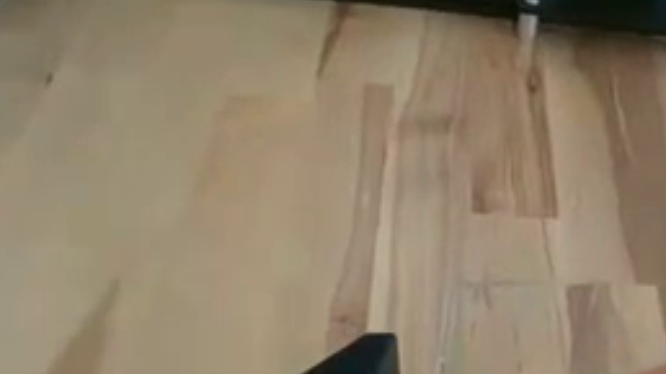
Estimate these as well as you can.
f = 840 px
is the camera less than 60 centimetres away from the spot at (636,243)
yes
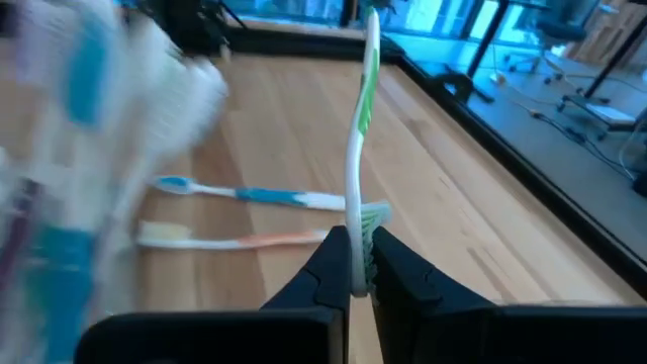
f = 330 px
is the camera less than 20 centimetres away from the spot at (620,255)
no
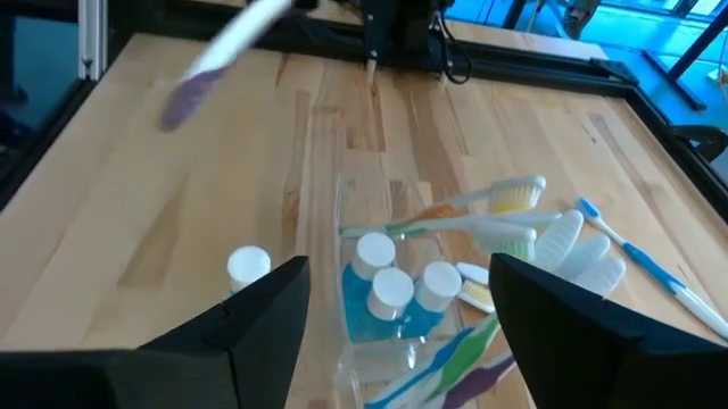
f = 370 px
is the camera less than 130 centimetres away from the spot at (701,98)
no
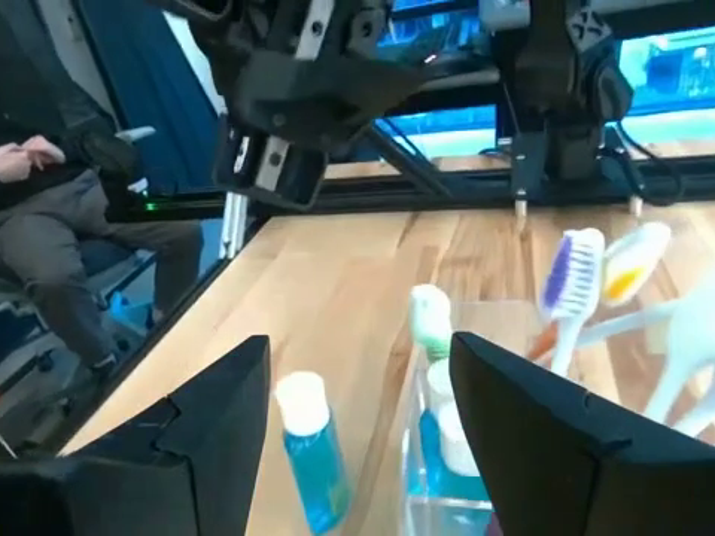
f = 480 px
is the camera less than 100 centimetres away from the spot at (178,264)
no
